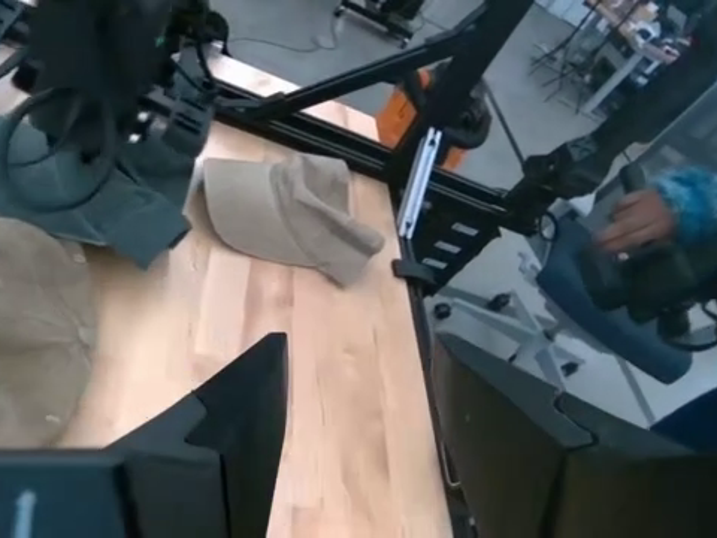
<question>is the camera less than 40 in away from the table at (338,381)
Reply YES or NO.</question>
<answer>YES</answer>
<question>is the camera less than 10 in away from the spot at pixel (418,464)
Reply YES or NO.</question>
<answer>NO</answer>
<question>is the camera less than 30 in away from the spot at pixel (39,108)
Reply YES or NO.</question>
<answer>YES</answer>
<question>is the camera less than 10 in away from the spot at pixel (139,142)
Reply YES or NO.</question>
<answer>NO</answer>
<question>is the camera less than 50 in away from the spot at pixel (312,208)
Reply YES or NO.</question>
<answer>YES</answer>
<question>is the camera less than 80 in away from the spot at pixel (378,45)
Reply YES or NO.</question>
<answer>NO</answer>
